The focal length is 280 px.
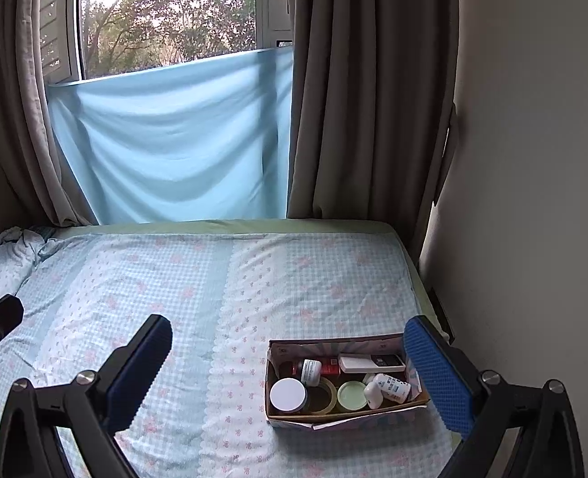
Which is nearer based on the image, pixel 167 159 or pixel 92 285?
pixel 92 285

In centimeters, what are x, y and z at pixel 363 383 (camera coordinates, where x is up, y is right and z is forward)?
(-30.3, 14.8, 50.9)

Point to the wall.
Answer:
(532, 203)

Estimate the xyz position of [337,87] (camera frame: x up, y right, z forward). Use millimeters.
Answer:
(472, 139, 761)

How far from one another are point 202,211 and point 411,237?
929mm

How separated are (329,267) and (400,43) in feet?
2.508

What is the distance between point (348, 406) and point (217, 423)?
0.906 ft

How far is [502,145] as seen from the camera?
0.539 meters

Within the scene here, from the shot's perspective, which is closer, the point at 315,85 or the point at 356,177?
the point at 315,85

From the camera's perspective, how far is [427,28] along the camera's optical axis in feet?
1.968

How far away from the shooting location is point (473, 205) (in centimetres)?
70.8

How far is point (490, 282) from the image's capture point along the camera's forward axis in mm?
617

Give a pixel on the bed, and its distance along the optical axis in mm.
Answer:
(178, 293), 749 mm

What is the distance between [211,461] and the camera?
1.299 feet

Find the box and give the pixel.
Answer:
[343,421]

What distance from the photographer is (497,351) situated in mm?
542

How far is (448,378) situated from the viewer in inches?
2.99

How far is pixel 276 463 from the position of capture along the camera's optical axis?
1.313 ft

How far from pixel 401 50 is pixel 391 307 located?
796mm

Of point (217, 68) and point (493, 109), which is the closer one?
point (493, 109)
